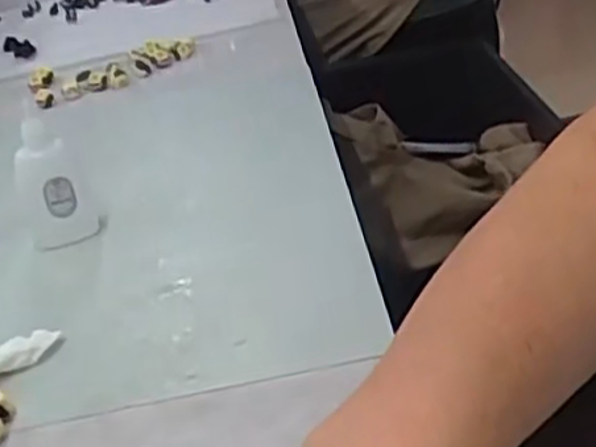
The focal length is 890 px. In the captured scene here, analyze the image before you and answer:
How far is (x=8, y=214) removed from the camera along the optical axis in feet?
1.967

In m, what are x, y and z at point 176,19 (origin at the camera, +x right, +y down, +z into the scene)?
(-0.136, -0.229, 0.989)

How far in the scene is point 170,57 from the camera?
83.3 cm

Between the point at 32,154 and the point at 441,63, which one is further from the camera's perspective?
the point at 441,63

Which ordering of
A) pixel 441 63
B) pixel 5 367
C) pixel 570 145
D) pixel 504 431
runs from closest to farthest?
pixel 504 431
pixel 570 145
pixel 5 367
pixel 441 63

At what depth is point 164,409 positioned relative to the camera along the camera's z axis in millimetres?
417

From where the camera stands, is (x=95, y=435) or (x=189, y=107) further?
(x=189, y=107)

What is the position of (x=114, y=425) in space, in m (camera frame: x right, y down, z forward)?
(-0.083, 0.091, 0.412)

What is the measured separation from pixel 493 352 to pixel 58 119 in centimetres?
53.3

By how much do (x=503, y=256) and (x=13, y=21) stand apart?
2.679 feet

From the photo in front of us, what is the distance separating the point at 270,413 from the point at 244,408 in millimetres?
13

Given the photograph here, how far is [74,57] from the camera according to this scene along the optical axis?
0.995 metres

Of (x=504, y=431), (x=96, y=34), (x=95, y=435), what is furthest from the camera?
(x=96, y=34)

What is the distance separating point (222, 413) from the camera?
1.339 feet

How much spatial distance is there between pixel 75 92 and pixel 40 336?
37.8cm

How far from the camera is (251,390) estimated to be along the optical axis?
1.374 feet

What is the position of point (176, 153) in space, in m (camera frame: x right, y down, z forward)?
(-0.106, -0.061, 0.772)

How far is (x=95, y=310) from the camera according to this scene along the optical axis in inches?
19.56

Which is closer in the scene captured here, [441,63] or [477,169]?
[477,169]

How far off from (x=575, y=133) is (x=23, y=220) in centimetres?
36.7

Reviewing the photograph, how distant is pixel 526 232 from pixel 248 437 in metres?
0.155

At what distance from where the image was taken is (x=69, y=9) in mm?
1022

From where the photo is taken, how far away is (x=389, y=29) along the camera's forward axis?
3.653ft
